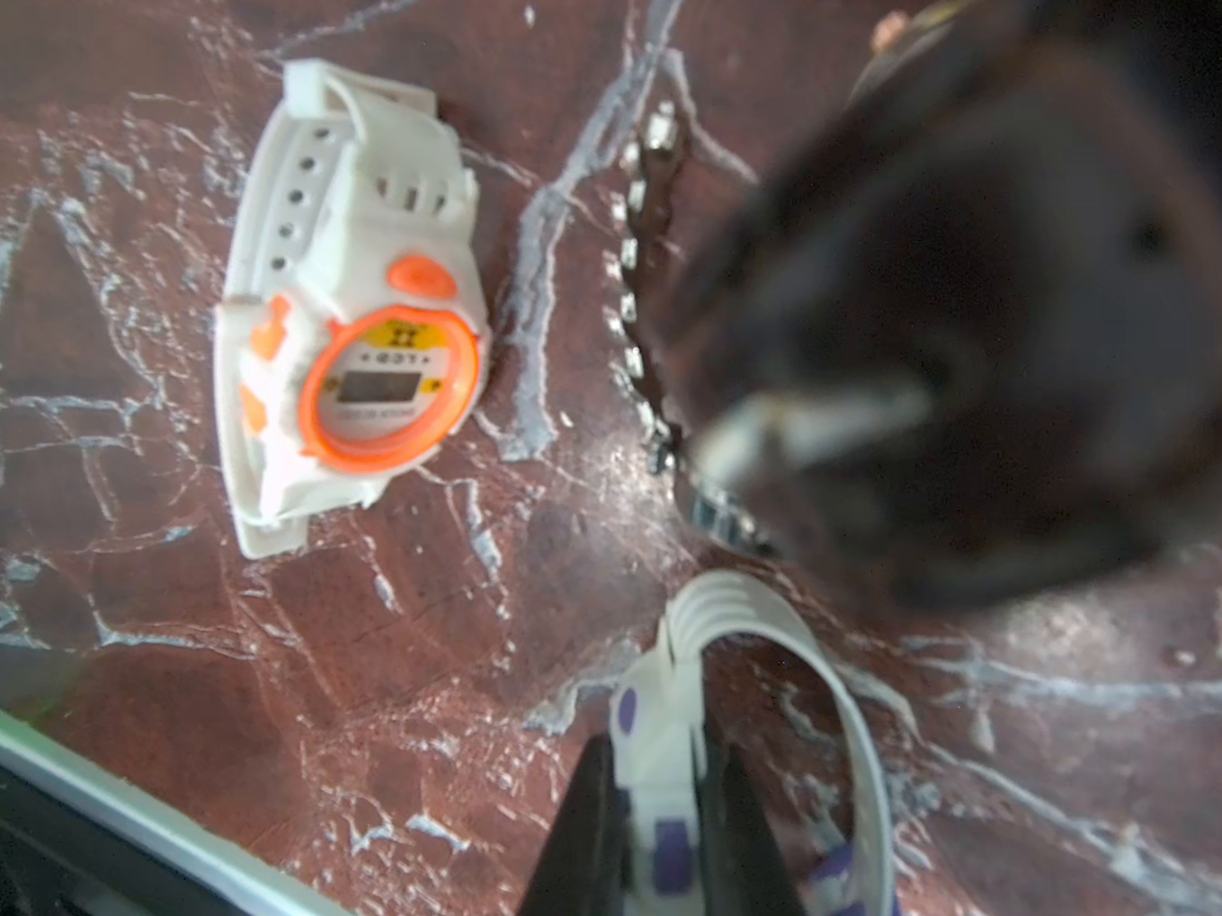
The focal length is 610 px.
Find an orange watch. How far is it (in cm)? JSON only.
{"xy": [356, 308], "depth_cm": 7.4}
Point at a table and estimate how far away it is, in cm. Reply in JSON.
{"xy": [86, 636], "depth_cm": 15.2}
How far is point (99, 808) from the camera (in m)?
0.164
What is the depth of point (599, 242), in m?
0.091
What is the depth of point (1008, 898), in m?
0.096
